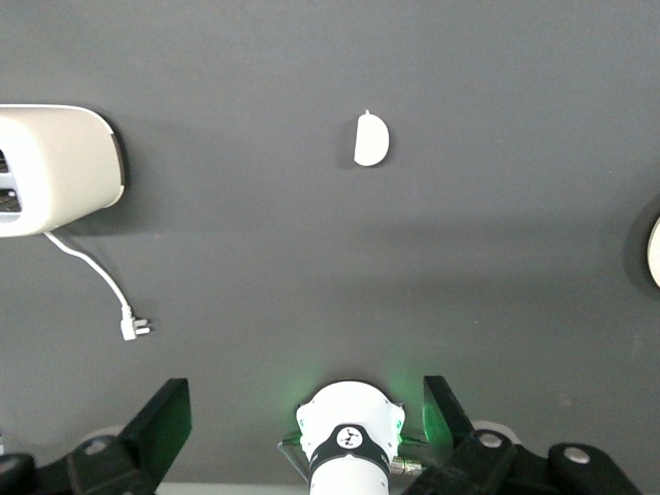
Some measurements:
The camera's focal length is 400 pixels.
<question>Which gripper side, left or right, should face away from the white toaster for a sideways push, as the camera sees it? Answer in JSON.</question>
<answer>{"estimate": "right"}</answer>
<question>If you covered the right half of this photo with your hand, would most of the white toaster still be visible? Answer in JSON.</question>
<answer>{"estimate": "yes"}</answer>
